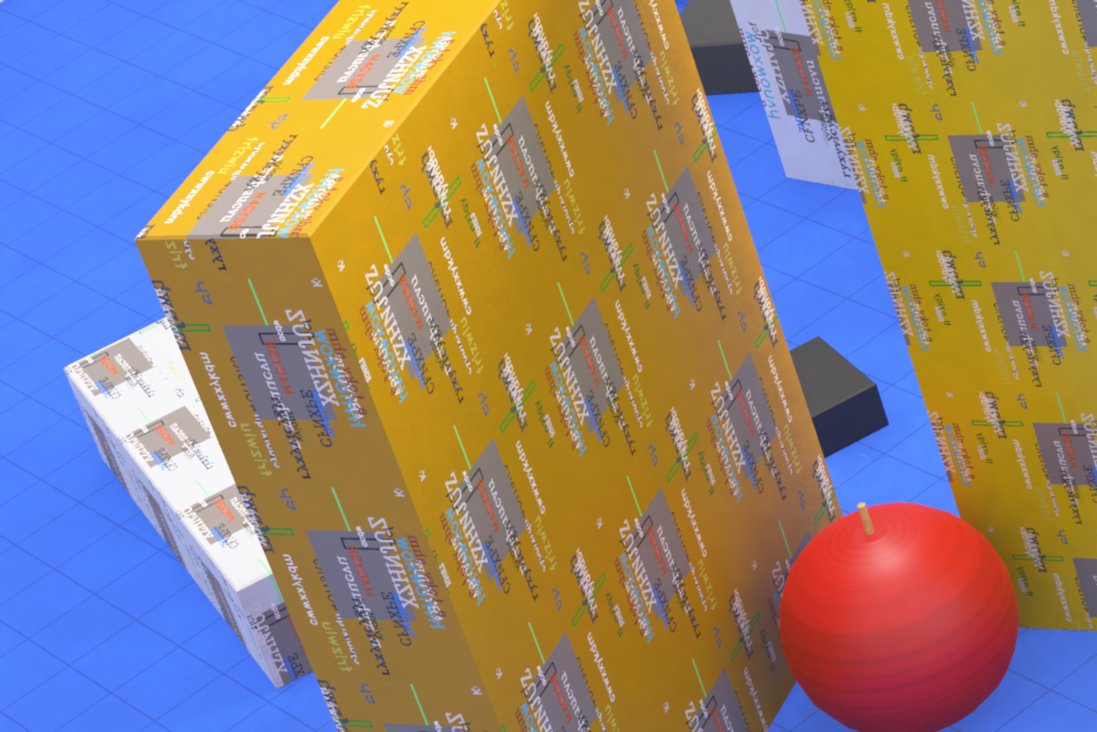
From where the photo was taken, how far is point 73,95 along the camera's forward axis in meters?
1.855

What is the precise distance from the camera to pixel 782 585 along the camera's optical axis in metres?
1.330

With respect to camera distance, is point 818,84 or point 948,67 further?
point 818,84

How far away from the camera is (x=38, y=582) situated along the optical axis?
152.7 centimetres

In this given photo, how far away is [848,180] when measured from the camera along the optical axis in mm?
1581

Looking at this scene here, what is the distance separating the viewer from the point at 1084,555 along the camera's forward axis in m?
1.297

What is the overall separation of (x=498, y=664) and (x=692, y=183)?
0.578ft

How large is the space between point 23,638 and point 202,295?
394 millimetres

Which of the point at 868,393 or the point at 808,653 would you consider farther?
the point at 868,393

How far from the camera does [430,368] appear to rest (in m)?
1.154

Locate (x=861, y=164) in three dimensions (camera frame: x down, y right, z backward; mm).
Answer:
(-58, 91, -1243)

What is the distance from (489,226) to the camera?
118.0 cm

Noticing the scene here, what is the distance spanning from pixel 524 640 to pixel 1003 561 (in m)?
0.187

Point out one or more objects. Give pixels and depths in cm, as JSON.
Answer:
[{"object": "block", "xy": [836, 396], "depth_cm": 143.6}]

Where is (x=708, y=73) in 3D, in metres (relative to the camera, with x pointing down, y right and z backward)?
(-0.114, 0.062, -1.672)

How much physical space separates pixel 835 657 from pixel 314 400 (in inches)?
8.20

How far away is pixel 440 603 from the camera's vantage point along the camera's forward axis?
3.823 feet

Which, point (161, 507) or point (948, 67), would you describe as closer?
point (948, 67)
